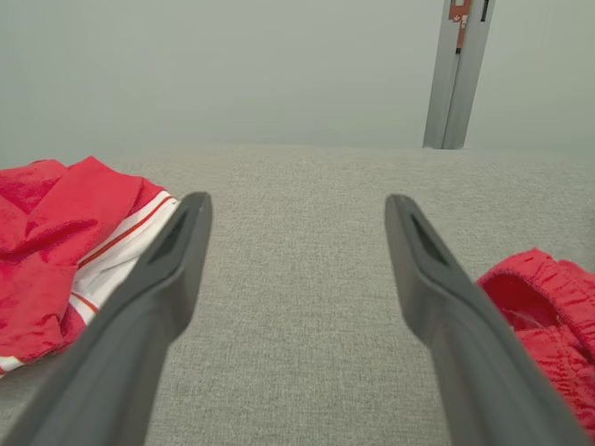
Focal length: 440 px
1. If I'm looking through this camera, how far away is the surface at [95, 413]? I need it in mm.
~60 millimeters
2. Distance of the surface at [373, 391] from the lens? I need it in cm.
~23.6 centimeters
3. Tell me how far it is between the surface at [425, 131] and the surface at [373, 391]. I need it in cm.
~64.0 centimeters
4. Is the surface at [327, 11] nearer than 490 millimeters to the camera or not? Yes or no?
No
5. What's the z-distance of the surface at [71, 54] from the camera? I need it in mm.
~732 millimeters
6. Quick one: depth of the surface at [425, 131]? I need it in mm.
~791 millimeters
